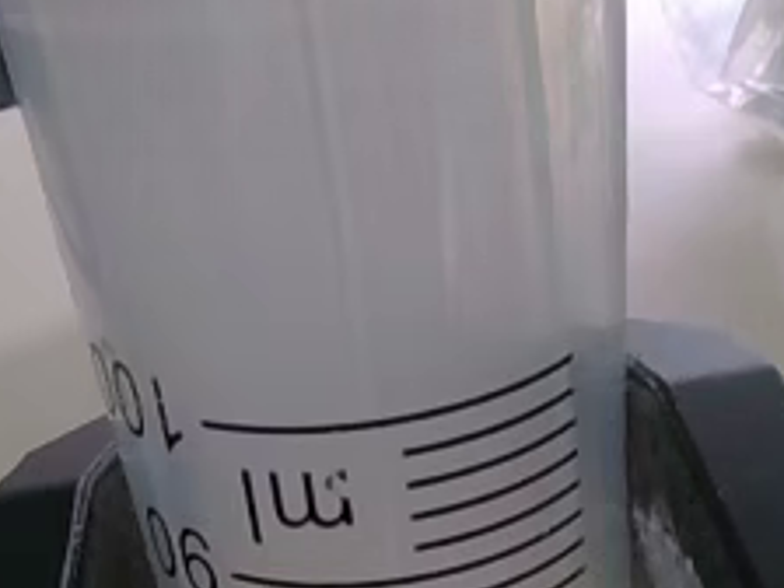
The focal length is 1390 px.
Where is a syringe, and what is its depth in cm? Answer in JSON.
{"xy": [341, 404], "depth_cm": 7.6}
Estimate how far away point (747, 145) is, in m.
0.482
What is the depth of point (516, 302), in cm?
7.6
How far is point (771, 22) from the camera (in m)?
0.450
